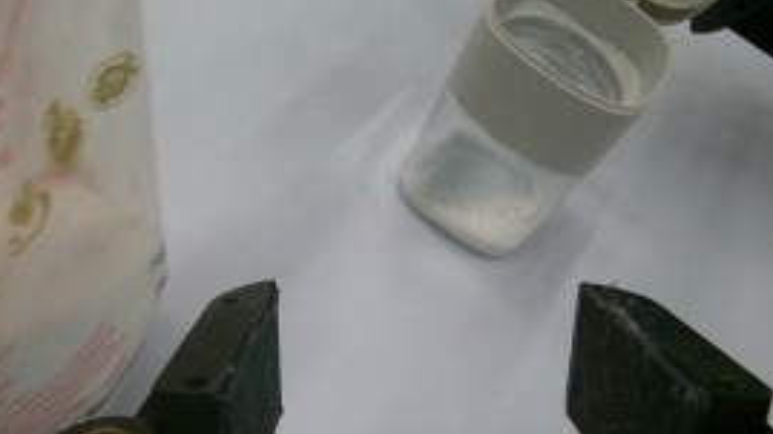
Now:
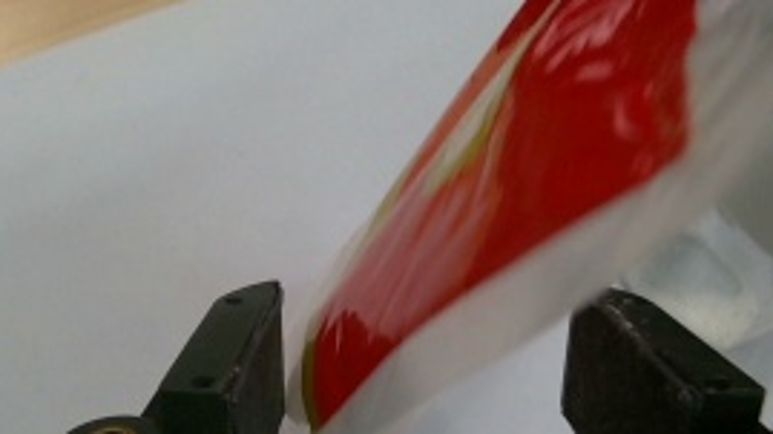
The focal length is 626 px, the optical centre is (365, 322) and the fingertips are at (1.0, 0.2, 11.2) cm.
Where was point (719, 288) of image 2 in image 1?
[513, 191]
